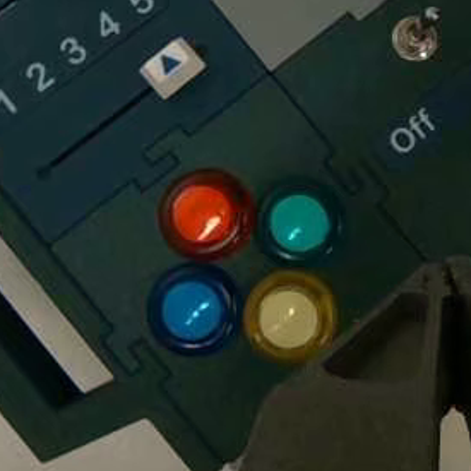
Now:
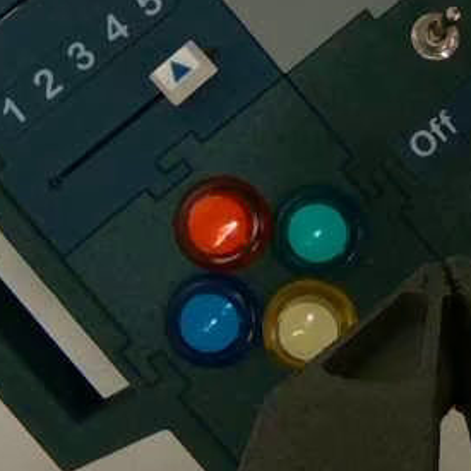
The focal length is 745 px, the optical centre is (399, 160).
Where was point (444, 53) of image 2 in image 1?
[423, 54]
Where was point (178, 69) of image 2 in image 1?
[168, 63]
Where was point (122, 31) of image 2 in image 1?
[114, 28]
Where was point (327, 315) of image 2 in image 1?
[309, 305]
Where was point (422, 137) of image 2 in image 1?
[401, 134]
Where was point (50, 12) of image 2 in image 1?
[45, 9]
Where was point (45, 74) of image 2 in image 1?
[37, 67]
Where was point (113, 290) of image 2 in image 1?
[97, 278]
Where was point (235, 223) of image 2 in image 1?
[219, 214]
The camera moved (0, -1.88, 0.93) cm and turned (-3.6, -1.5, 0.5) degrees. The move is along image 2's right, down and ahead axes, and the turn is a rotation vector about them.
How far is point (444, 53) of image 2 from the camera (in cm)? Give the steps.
Match in image 1: (423, 54)
Lens distortion: small
Without the rotation = (423, 54) rotated by (3.6, 1.5, -0.5) degrees = (442, 5)
Disparity in y = 5 − 53 = -48 px
Pixels from centre = 5 − 160 = -155 px
Depth = (focal length × move down − pixels from centre × move ahead) / disparity = (745 × (-1.88) − (-155) × 0.93) / (-48) = (-1400.6 − (-144.15)) / (-48) = -1256.45 / (-48) = 26.2 cm
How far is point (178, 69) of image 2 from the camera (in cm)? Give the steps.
Match in image 1: (168, 63)
Lens distortion: small
Without the rotation = (168, 63) rotated by (3.6, 1.5, -0.5) degrees = (186, 18)
Disparity in y = 18 − 69 = -51 px
Pixels from centre = 18 − 160 = -142 px
Depth = (focal length × move down − pixels from centre × move ahead) / disparity = (745 × (-1.88) − (-142) × 0.93) / (-51) = (-1400.6 − (-132.06)) / (-51) = -1268.54 / (-51) = 24.9 cm
